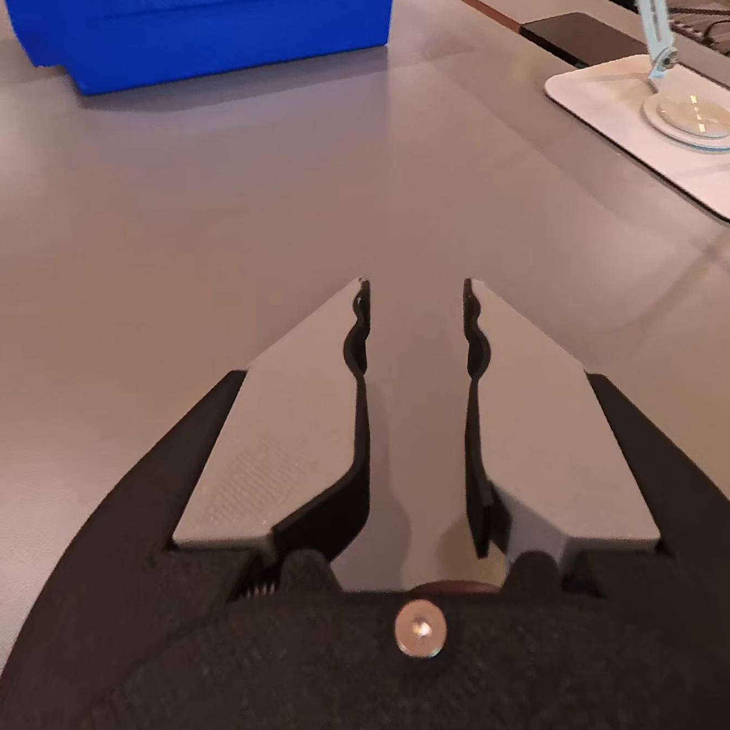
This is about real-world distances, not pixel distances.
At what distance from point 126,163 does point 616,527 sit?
1.151ft

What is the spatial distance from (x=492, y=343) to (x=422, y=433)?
0.11 meters

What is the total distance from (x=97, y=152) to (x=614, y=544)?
14.68 inches

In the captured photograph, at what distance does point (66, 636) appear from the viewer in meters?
0.06

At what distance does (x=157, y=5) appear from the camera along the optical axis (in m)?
0.31

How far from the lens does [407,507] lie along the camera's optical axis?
7.35 inches

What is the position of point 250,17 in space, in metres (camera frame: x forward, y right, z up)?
(0.340, -0.088, 0.276)

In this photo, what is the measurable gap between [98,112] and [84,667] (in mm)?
395

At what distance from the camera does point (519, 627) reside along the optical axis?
2.01 inches

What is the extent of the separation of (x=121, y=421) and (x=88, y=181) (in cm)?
18.0

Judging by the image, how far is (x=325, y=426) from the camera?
0.08 metres

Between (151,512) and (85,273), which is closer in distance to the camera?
(151,512)

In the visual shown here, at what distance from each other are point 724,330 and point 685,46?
409mm

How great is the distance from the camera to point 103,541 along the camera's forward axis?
70mm

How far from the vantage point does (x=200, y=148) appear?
316 mm

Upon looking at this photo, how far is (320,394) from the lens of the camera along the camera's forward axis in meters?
0.09

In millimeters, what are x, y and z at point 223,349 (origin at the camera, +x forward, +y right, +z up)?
(229, -67, 9)

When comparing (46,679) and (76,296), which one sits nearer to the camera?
(46,679)

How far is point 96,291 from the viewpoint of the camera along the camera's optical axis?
25.0cm

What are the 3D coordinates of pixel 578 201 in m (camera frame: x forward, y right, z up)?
(0.284, 0.151, 0.115)
